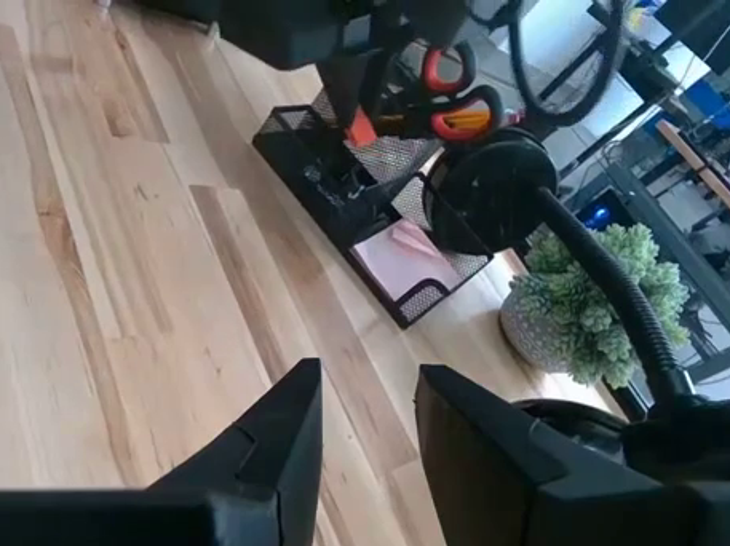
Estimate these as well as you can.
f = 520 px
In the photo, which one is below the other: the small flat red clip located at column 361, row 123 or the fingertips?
the fingertips
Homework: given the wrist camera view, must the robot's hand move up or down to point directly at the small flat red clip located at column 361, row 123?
up
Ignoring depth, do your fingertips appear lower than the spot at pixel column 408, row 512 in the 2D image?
no
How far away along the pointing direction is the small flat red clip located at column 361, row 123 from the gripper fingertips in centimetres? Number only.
30.9
